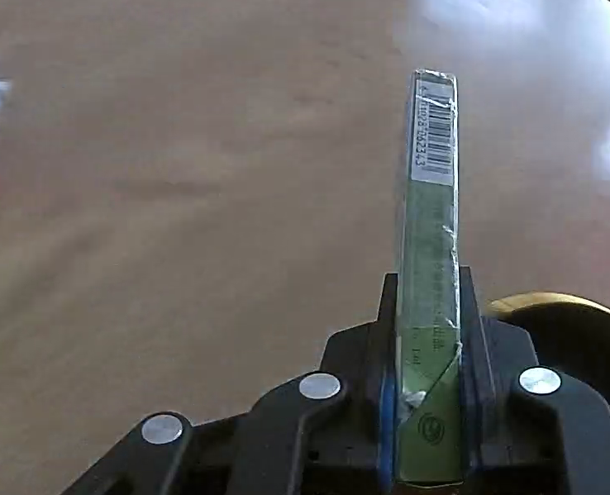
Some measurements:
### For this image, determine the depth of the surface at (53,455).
6.8 inches

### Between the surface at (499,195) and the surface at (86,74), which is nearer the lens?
the surface at (499,195)

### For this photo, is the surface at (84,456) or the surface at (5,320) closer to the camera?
the surface at (84,456)

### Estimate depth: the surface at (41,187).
9.5 inches

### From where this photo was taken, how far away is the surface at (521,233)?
9.2 inches

